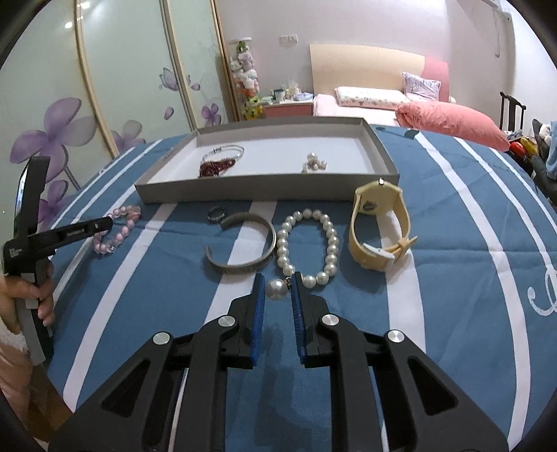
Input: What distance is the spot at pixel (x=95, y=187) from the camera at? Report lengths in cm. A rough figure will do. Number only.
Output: 38
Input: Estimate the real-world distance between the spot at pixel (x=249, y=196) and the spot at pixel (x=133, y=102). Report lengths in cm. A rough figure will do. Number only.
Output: 122
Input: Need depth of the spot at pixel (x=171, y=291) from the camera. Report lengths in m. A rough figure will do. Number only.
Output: 0.16
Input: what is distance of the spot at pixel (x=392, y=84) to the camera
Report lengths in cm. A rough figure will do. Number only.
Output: 155
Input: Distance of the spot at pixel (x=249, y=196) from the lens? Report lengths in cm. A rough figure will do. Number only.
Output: 23
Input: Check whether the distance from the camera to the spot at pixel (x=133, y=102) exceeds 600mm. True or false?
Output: true
